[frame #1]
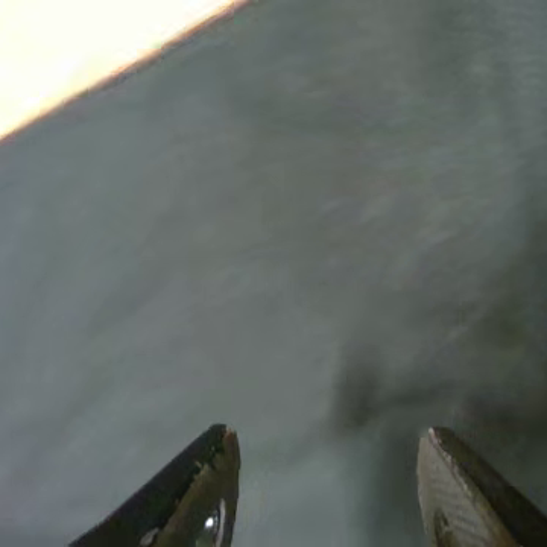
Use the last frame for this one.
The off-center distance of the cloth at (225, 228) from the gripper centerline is 3.1 centimeters left.
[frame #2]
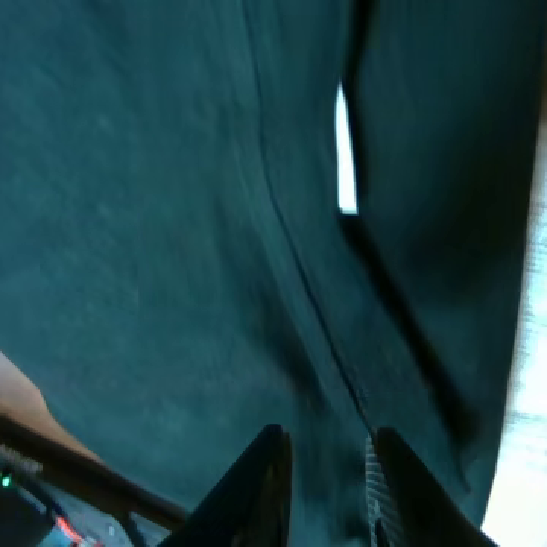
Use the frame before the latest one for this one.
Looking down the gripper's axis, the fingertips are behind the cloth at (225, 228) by 7.1 centimeters.
